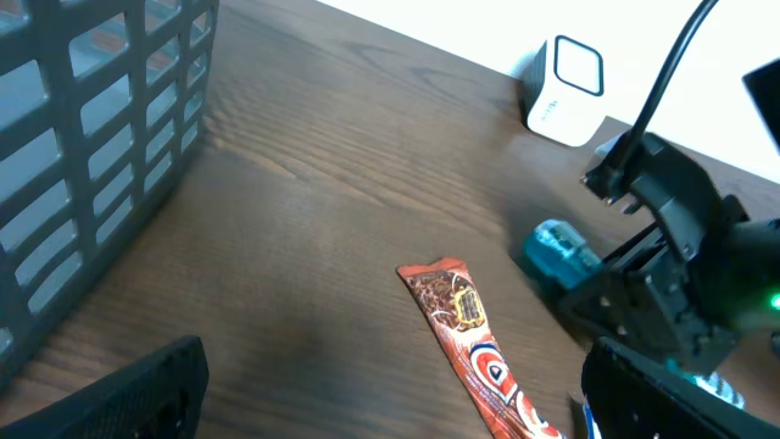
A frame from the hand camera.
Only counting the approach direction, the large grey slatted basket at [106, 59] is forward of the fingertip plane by 6.6 cm.
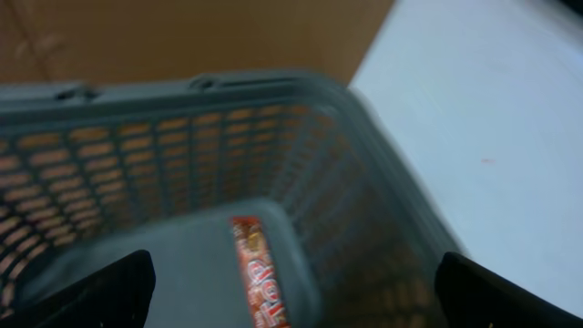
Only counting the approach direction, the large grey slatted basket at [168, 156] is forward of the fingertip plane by 24.0 cm.
